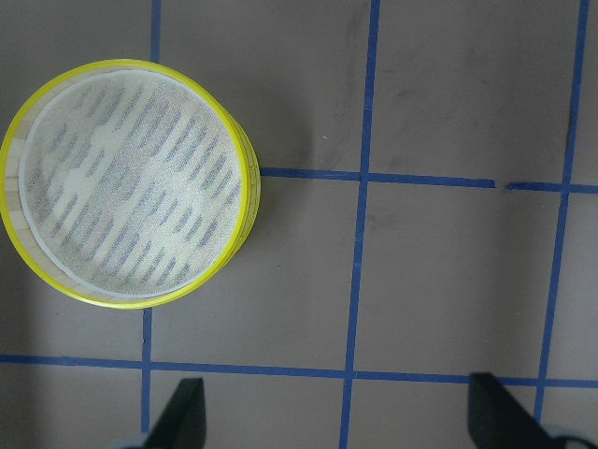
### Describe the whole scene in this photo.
A round object with a yellow rim and a pale grey, slotted-looking center sits at the upper left on a flat grey surface. Blue lines cross the surface in a grid. Dark shapes, probably the gripper's fingers, poke in along the bottom edge.

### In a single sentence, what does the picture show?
It shows a round, yellow-rimmed object with rows of short darker marks across its pale center, lying on a grey surface marked with blue grid lines.

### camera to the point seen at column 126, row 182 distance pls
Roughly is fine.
16 in

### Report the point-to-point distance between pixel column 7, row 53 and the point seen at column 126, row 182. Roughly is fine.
9 in

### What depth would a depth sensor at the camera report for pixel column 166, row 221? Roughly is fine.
16 in

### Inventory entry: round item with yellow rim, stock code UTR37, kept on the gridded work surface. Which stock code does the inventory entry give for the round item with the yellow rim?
The stock code is UTR37.

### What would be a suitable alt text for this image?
Yellow-rimmed round object on a grey surface with blue grid lines.

